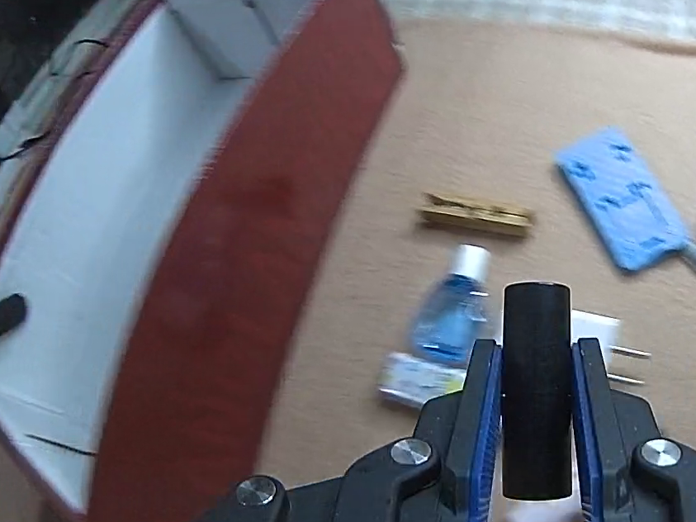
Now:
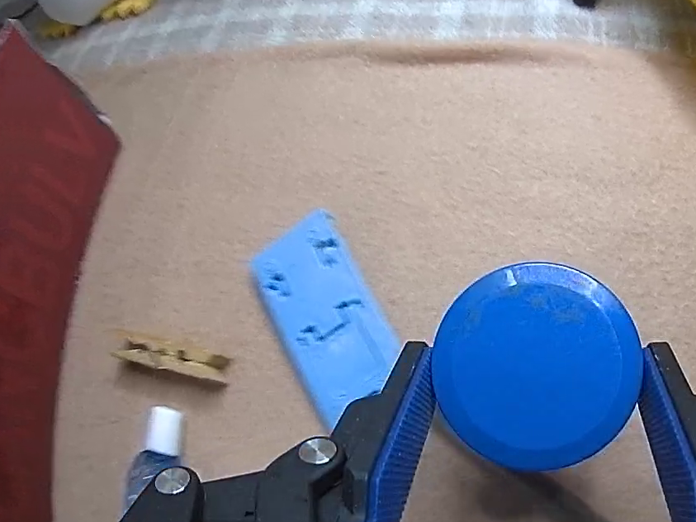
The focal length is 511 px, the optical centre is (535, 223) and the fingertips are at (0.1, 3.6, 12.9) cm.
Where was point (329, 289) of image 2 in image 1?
[624, 175]
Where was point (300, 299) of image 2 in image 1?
[600, 180]
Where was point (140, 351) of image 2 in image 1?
[452, 206]
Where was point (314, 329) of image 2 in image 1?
[612, 199]
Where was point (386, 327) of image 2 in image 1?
[668, 202]
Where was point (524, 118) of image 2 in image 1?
out of view
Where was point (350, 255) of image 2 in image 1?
[640, 157]
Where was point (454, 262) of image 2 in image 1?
out of view
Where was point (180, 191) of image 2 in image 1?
[472, 108]
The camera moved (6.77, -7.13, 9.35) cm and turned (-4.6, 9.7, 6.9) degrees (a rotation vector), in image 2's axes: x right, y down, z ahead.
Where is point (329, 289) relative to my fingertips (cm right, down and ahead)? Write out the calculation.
Same point in image 1: (624, 175)
Lens distortion: too large to triangulate
Depth ≈ 16.6 cm
Right of the camera ≈ -7.1 cm
Down from the camera ≈ 2.3 cm
From the fingertips = (right, down, depth) - fingertips = (-7.1, 2.3, 16.6) - (0.1, 3.6, 12.9) = (-7.2, -1.3, 3.7) cm
Would the fingertips close on that exact spot? no
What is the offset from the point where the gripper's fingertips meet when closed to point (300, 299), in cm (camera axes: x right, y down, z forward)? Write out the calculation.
Same point in image 1: (600, 180)
Lens distortion: too large to triangulate
Depth ≈ 16.6 cm
Right of the camera ≈ -8.3 cm
Down from the camera ≈ 2.7 cm
From the fingertips = (right, down, depth) - fingertips = (-8.3, 2.7, 16.6) - (0.1, 3.6, 12.9) = (-8.4, -0.9, 3.7) cm
Would the fingertips close on that exact spot? no
